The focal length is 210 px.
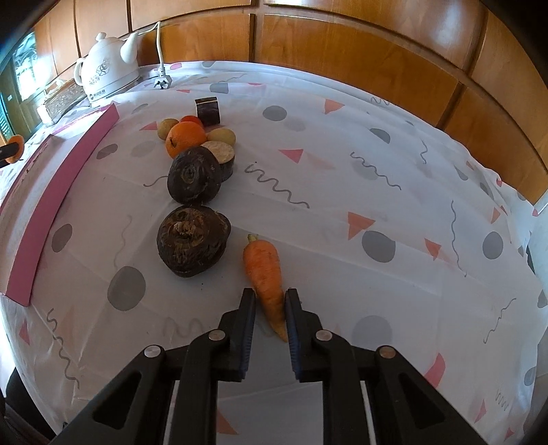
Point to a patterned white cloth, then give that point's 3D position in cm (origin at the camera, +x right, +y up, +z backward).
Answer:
(377, 205), at (9.7, 3.0, -17.1)

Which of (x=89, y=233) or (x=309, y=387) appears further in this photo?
(x=89, y=233)

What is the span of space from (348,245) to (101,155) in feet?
0.929

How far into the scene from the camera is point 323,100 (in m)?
0.216

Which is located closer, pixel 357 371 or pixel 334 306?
pixel 357 371

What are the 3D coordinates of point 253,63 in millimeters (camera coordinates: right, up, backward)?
(-31, 335, -298)

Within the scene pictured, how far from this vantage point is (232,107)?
0.769 feet

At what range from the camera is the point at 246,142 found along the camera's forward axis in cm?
20.1

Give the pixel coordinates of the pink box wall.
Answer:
[46, 205]

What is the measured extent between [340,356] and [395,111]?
1.256 ft

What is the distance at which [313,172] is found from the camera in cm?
18.5

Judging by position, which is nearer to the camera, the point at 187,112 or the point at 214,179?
the point at 214,179

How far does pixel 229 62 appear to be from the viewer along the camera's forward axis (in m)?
0.301

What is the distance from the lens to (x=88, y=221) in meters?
0.135

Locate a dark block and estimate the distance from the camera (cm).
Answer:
[207, 111], 19.2 cm

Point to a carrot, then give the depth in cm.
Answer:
(264,274), 12.0 cm

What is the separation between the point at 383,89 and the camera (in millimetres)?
260

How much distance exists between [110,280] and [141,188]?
0.087 m

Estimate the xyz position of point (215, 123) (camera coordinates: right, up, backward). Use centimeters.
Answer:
(-6.2, 13.2, -21.0)

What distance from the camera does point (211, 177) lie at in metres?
0.138

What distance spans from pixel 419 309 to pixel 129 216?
237mm
